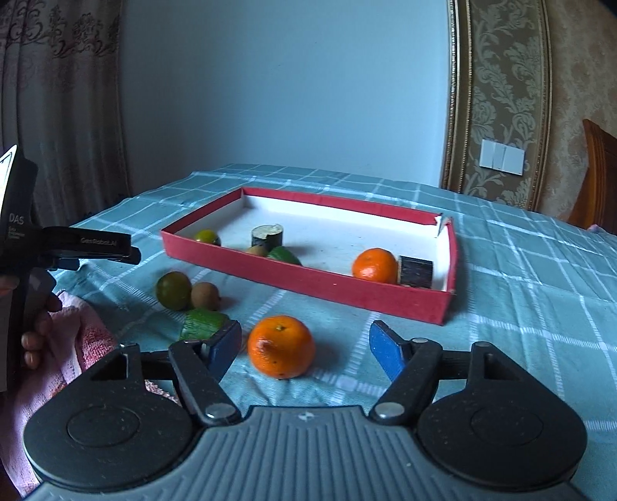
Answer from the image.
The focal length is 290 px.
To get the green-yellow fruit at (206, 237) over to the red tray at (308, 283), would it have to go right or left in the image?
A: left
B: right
B

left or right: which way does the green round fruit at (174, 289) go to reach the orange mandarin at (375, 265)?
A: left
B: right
B

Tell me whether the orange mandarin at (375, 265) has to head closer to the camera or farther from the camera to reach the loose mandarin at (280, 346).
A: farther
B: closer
B

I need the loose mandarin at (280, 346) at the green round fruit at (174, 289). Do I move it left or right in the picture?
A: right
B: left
B

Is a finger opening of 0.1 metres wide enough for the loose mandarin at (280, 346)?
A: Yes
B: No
A

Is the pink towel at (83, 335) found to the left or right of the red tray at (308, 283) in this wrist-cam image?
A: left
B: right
A

